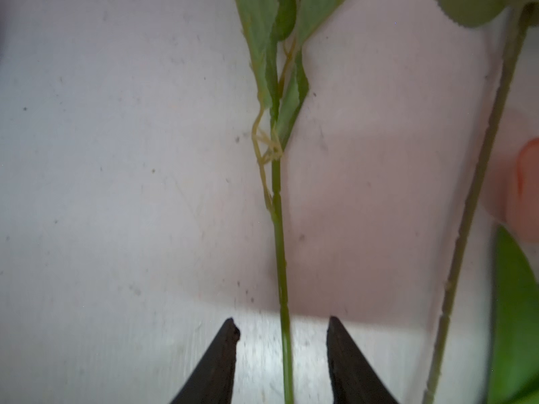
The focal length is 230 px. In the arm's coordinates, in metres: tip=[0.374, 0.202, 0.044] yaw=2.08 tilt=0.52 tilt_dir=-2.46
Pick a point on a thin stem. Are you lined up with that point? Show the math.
Thin stem: pixel (520, 19)
Spot straight below the gripper: (286, 301)
Offset right in the picture ≈ 0.119 m
Offset up in the picture ≈ 0.137 m
Picture right, in the arm's axes = (cos(yaw), sin(yaw)) = (cos(2.08), sin(2.08)) = (-0.487, 0.873)
Picture up, in the arm's axes = (-sin(yaw), cos(yaw)) = (-0.873, -0.487)
Move = offset right × picture right + offset up × picture up = 0.119 × (-0.487, 0.873) + 0.137 × (-0.873, -0.487) = (-0.178, 0.037) m
Target = tip + move = (0.374, 0.202) + (-0.178, 0.037) = (0.196, 0.239) m
Distance to move = √((-0.178)² + 0.037²) = 0.182 m
Lined up (within 0.02 m)? 0.182 ≥ 0.02, so no
